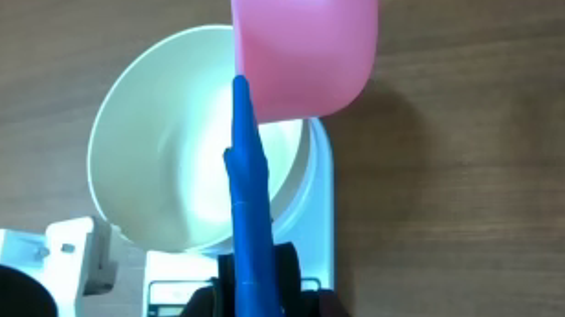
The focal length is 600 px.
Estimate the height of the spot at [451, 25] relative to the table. 0 millimetres
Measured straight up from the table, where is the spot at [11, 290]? 229 millimetres
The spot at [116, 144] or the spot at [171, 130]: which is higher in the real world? The spot at [116, 144]
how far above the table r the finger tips 338 millimetres
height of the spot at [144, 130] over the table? 70 millimetres
